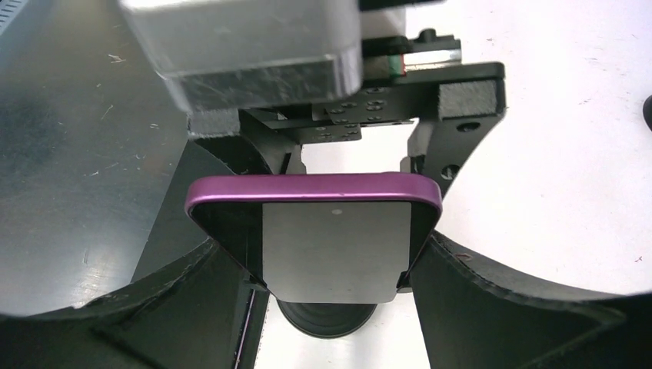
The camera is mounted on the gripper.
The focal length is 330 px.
**Question:** Looking at this photo, is the point at x=229, y=49 farther from the camera than the point at x=536, y=28?
A) Yes
B) No
**Answer:** B

**Question:** Estimate how far the point at x=346, y=112 lies from the point at x=229, y=49 in the physical scene.
A) 6.6 cm
B) 11.4 cm
**Answer:** A

**Question:** Less than 20 cm from the camera: is that where the point at x=553, y=275 is?
A) Yes
B) No
**Answer:** B

**Question:** By what amount is the point at x=128, y=31 deeper than the point at x=76, y=333?
A) 31.9 cm
B) 21.6 cm
C) 69.2 cm
D) 47.0 cm
**Answer:** D

**Question:** Work out how far the point at x=350, y=239 is from the camera's viewpoint.
A) 10.8 cm
B) 6.9 cm
C) 2.8 cm
D) 4.4 cm
**Answer:** A

